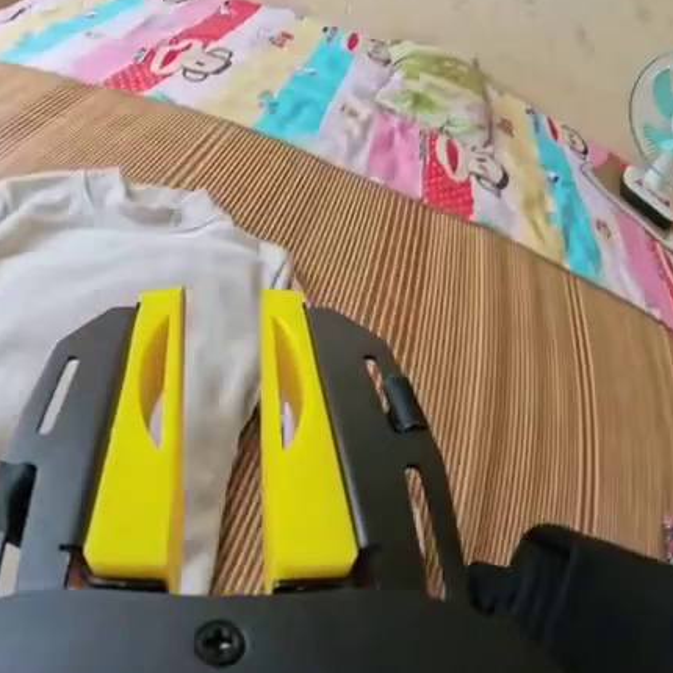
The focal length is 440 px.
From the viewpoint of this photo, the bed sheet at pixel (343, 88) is 897 millimeters away.
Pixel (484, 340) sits 572 millimeters from the camera.
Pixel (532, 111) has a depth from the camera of 1178 millimeters.
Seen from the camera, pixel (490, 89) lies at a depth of 1162 millimeters.
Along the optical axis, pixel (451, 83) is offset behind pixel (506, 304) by 333 millimeters.
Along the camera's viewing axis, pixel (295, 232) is 575 millimeters out.
